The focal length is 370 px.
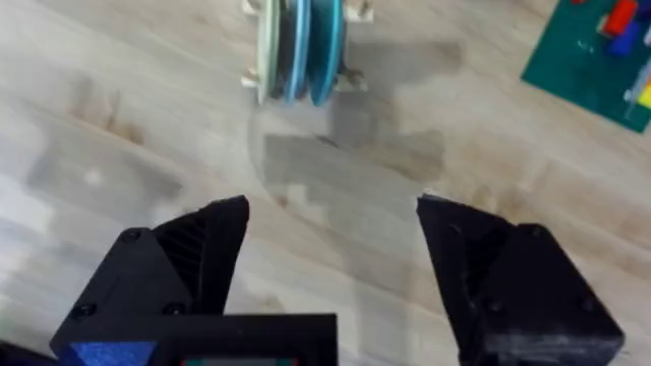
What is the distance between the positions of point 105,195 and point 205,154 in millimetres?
120

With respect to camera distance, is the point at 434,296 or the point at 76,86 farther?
the point at 434,296

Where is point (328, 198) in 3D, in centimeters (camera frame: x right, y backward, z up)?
(-0.2, -41.7, -2.4)

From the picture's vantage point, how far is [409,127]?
0.404 m

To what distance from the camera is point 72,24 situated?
36.5 cm

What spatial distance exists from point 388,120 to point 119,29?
28.6 cm

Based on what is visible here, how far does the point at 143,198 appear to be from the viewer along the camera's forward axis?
0.407 metres

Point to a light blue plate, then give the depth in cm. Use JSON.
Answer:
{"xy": [296, 46], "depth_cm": 27.9}

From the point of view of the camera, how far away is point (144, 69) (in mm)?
377

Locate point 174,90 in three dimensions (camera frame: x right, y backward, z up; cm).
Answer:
(-16.0, -38.3, 9.0)

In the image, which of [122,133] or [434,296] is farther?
[434,296]

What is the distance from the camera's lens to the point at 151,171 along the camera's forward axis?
40.0 cm

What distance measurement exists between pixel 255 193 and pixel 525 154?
305 mm

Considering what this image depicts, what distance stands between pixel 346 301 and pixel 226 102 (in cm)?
26.9

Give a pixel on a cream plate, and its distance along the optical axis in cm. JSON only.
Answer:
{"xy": [267, 46], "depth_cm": 27.4}

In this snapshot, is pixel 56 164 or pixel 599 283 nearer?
pixel 56 164

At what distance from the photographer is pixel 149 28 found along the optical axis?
0.370m

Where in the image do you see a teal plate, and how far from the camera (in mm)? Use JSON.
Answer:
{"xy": [328, 46], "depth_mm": 277}

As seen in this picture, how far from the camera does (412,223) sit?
42.9 cm

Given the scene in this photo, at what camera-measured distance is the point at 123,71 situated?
0.377 m
